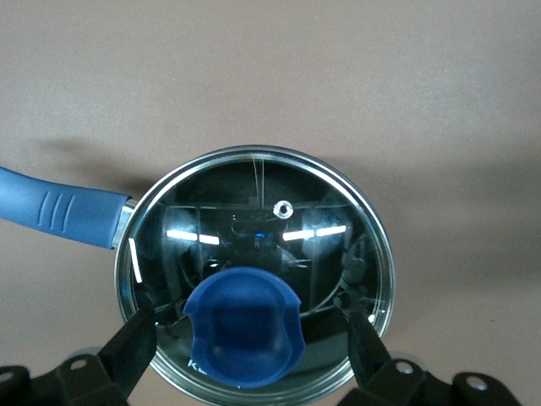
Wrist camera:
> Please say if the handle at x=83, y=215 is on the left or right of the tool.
Left.
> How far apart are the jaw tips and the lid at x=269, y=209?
Roughly 2.9 in.
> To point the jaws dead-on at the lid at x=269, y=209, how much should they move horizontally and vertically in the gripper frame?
You'd move 0.3 in right and 2.2 in up.
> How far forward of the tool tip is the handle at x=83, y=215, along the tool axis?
1.6 in ahead.
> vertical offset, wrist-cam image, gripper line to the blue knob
That's 0.5 in up, gripper frame.
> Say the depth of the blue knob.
About 6.4 in.
